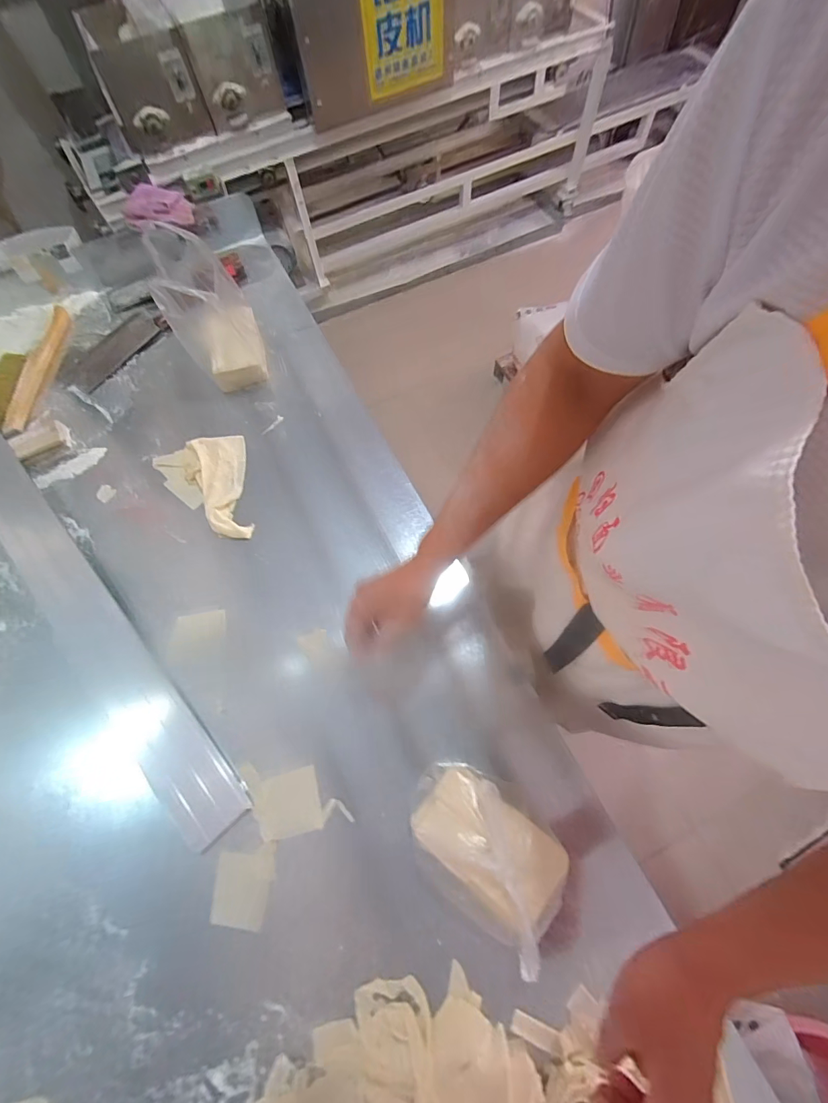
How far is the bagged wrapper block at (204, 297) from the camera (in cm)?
76.8
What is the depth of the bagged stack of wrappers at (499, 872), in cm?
49.8
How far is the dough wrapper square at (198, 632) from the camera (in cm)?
63.6
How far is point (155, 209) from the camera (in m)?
0.872
